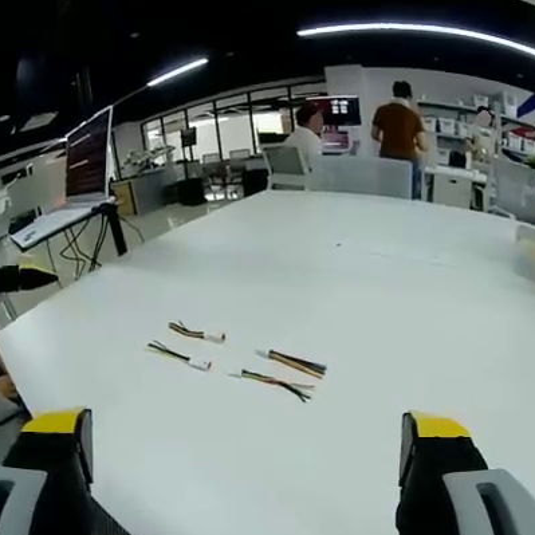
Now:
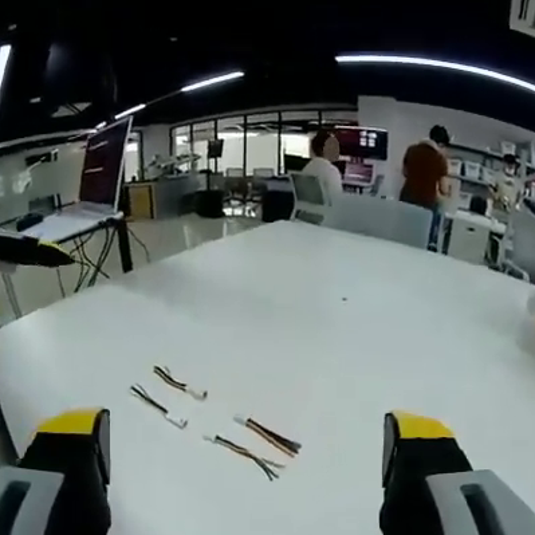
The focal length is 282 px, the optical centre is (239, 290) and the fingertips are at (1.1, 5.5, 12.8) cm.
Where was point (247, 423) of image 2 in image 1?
[270, 354]
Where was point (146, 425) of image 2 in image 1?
[169, 373]
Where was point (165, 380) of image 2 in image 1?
[181, 332]
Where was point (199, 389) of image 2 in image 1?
[216, 333]
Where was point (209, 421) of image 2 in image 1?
[232, 359]
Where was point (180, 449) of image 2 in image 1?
[206, 387]
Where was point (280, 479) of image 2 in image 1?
[313, 399]
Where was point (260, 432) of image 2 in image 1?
[285, 361]
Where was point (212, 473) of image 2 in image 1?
[244, 405]
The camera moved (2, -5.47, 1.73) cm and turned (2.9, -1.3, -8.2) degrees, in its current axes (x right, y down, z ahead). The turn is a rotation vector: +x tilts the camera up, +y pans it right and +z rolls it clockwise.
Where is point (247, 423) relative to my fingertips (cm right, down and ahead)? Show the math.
Match in image 1: (270, 354)
Lens distortion: too large to triangulate
Depth by eye ≈ 29.4 cm
Right of the camera ≈ 0.9 cm
Down from the camera ≈ 15.0 cm
Offset = (right, down, depth) - fingertips = (0.9, 15.0, 29.4) - (1.1, 5.5, 12.8) = (-0.2, 9.5, 16.6) cm
Between the fingers? no
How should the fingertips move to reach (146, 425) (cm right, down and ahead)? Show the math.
Match in image 1: (169, 373)
Lens distortion: too large to triangulate
Depth by eye ≈ 28.5 cm
Right of the camera ≈ -10.6 cm
Down from the camera ≈ 15.5 cm
Offset = (right, down, depth) - fingertips = (-10.6, 15.5, 28.5) - (1.1, 5.5, 12.8) = (-11.7, 10.0, 15.7) cm
Between the fingers? no
